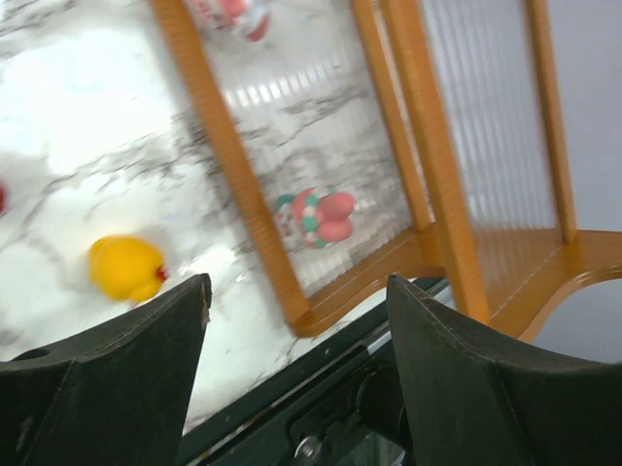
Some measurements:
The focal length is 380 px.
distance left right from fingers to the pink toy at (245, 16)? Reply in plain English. For the fingers to line up with the pink toy at (245, 16), the hand should shift 3.3 centimeters left.
